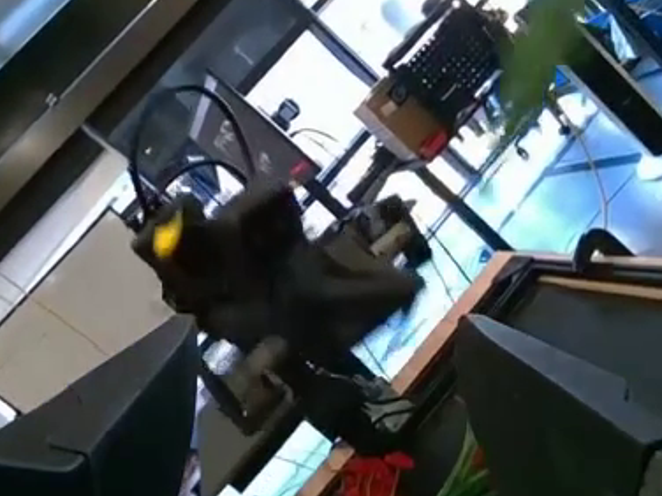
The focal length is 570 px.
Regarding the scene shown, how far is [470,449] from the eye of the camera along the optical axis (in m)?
0.687

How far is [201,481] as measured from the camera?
1.243m

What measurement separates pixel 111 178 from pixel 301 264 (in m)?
3.438

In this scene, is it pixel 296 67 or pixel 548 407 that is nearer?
pixel 548 407

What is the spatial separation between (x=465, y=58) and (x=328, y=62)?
1.515 metres

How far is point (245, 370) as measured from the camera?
0.337 m

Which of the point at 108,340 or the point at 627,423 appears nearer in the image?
the point at 627,423

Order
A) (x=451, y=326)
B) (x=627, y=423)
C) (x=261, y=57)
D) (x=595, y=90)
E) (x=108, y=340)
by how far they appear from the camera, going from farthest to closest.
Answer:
(x=261, y=57) > (x=108, y=340) > (x=595, y=90) > (x=451, y=326) > (x=627, y=423)

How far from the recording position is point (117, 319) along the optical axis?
3.145 m

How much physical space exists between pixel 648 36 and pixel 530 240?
1.291m

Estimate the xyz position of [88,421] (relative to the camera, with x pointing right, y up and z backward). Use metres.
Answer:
(-0.027, -0.020, -0.062)

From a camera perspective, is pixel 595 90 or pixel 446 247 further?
pixel 446 247

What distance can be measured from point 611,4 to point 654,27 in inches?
16.08

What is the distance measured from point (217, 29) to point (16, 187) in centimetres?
162.9

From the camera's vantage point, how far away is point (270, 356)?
0.339 meters

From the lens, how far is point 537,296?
2.864ft

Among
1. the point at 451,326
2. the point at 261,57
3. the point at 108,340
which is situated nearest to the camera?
the point at 451,326

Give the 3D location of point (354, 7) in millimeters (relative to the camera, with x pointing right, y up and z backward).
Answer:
(155, 1637, -3869)

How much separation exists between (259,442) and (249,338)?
0.904 metres

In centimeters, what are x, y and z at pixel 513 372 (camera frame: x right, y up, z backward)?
(2.7, -1.8, -8.6)

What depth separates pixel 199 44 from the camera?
3658 mm

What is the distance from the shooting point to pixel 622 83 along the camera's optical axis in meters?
2.536

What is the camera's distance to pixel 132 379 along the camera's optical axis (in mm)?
73
